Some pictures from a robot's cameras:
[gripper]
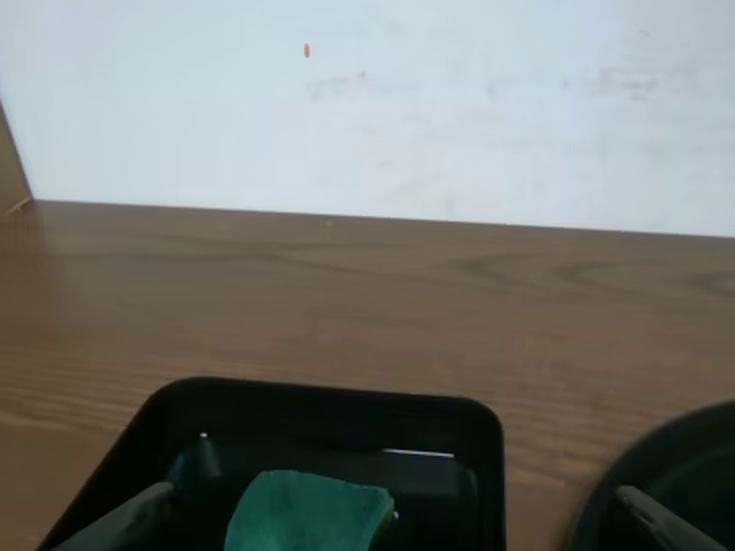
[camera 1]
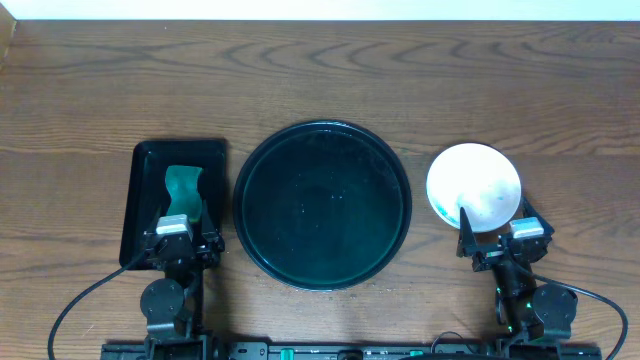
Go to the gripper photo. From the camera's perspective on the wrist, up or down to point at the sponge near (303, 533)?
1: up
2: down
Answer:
2
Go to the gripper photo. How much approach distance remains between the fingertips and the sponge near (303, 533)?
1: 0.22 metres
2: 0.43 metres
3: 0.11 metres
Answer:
3
